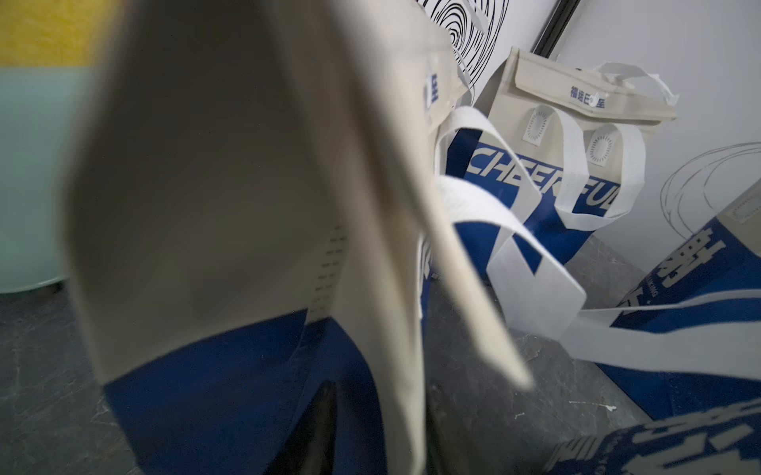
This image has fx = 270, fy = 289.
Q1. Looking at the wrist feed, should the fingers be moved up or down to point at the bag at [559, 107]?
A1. Up, toward the bag at [559, 107].

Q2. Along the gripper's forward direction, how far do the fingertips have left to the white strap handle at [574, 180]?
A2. Approximately 18.9 cm.

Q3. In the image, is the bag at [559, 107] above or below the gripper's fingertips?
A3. In the image, the bag at [559, 107] is above the gripper's fingertips.

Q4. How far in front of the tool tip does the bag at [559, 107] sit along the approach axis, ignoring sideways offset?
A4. Still 24.4 cm.

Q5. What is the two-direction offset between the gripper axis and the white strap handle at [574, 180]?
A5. Translate 18.9 cm right and 2.1 cm up.

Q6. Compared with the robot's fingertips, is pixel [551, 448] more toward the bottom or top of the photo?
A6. Pixel [551, 448] is nearer the bottom of the photo than the robot's fingertips.

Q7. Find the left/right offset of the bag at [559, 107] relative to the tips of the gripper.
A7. My estimate is 18.9 cm right.

